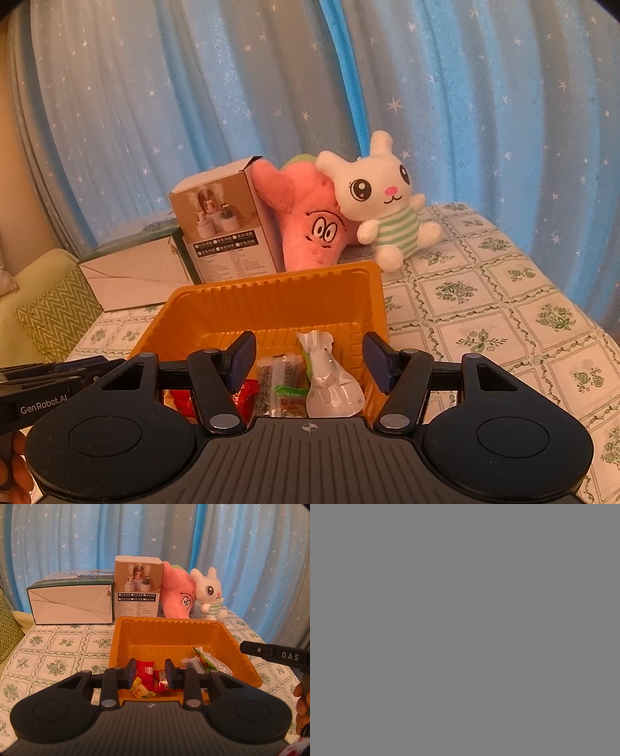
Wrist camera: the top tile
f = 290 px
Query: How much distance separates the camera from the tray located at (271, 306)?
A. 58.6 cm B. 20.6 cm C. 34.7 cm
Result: C
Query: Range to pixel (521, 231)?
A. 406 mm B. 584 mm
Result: B
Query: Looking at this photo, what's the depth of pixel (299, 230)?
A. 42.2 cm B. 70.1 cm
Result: A
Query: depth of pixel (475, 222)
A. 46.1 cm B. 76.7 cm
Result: A
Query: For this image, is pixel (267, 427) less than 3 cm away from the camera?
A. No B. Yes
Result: A
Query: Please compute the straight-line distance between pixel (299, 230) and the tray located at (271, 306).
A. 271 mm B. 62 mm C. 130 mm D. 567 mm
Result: C
